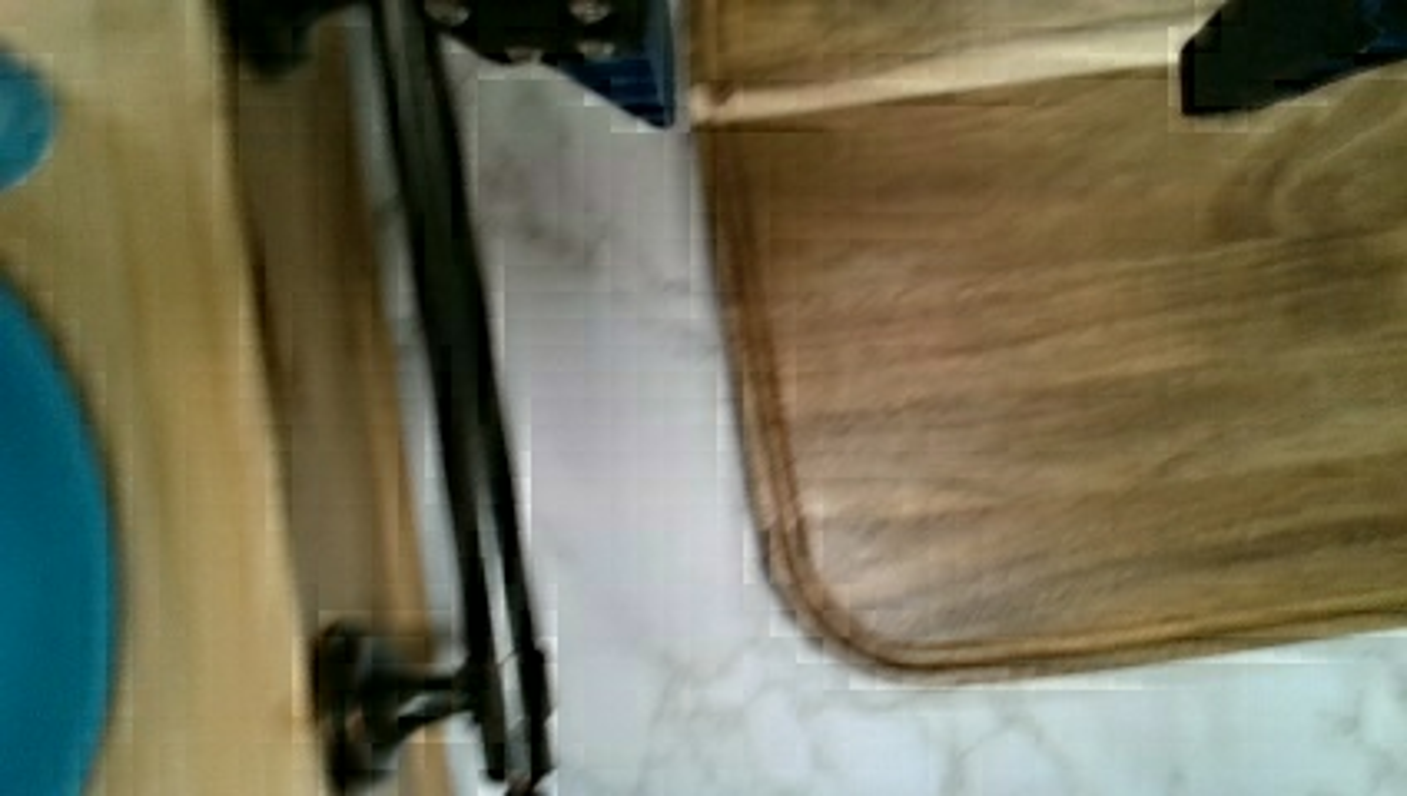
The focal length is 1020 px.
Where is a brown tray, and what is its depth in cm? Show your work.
Position in the image: (1066, 286)
Edge pixels: (1049, 85), (1126, 660)
Apparent span = √((1126 - 1049)² + (660 - 85)²) = 580 px
Actual span ≈ 21.8 cm
Distance = focal length × actual span / apparent span = 1020 × 21.8 / 580 = 38.3 cm
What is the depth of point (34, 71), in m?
0.27
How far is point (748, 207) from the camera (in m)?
0.39
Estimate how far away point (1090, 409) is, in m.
0.38
